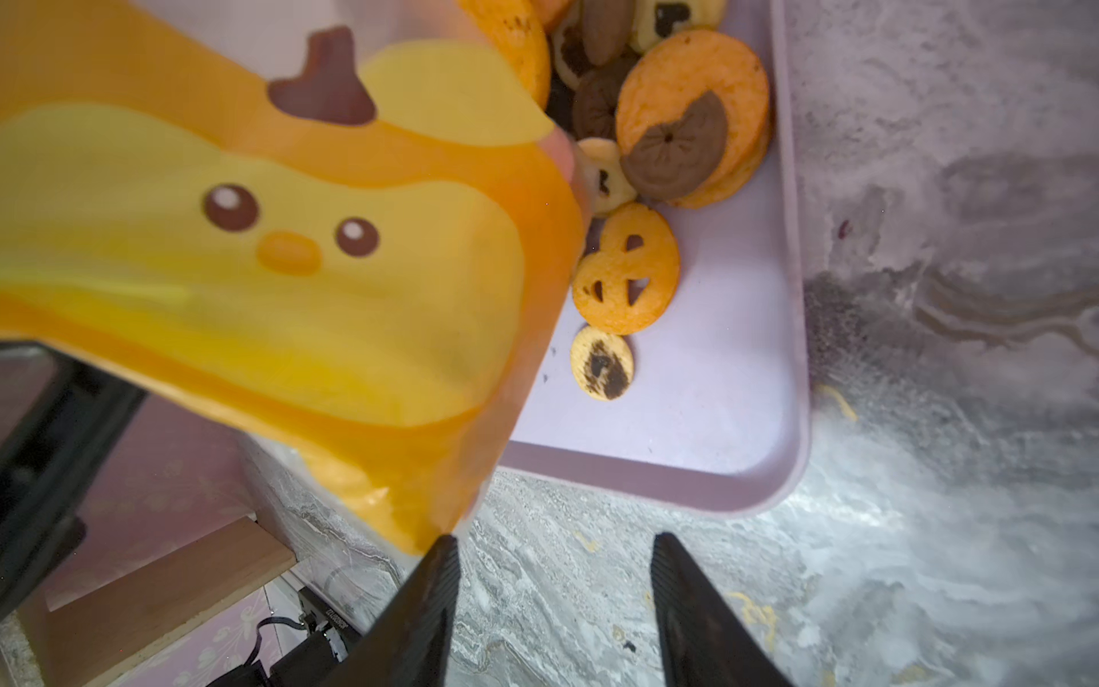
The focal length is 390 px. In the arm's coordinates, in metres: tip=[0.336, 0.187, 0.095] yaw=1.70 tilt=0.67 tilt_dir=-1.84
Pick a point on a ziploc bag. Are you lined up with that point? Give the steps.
Ziploc bag: at (295, 241)
Where the gripper would land if lowered straight down: (667, 434)
Error right in the image ≈ -0.032 m
Error up in the image ≈ 0.071 m
Image right, in the arm's axes = (cos(yaw), sin(yaw)) = (cos(1.70), sin(1.70)) = (-0.129, 0.992)
Image up, in the arm's axes = (-sin(yaw), cos(yaw)) = (-0.992, -0.129)
Move = error right × image right + error up × image up = -0.032 × (-0.129, 0.992) + 0.071 × (-0.992, -0.129) = (-0.066, -0.041) m
Goal = tip + move = (0.336, 0.187) + (-0.066, -0.041) = (0.270, 0.146) m
Length of the move = √((-0.066)² + (-0.041)²) = 0.078 m
Lined up (within 0.02 m)? 0.078 ≥ 0.02, so no
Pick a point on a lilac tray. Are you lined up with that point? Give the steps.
Lilac tray: at (700, 439)
Where the gripper would land if lowered straight down: (667, 434)
Error right in the image ≈ 0.012 m
Error up in the image ≈ 0.001 m
Image right, in the arm's axes = (cos(yaw), sin(yaw)) = (cos(1.70), sin(1.70)) = (-0.129, 0.992)
Image up, in the arm's axes = (-sin(yaw), cos(yaw)) = (-0.992, -0.129)
Move = error right × image right + error up × image up = 0.012 × (-0.129, 0.992) + 0.001 × (-0.992, -0.129) = (-0.003, 0.012) m
Goal = tip + move = (0.336, 0.187) + (-0.003, 0.012) = (0.333, 0.199) m
Length of the move = √((-0.003)² + 0.012²) = 0.012 m
Lined up (within 0.02 m)? 0.012 < 0.02, so yes
